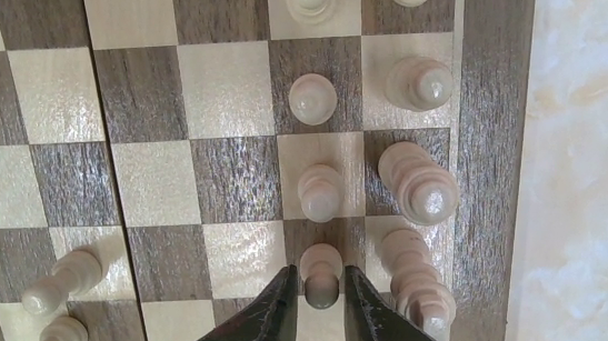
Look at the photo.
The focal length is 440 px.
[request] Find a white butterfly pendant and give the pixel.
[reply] Can't see any white butterfly pendant.
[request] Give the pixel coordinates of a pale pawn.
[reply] (321, 287)
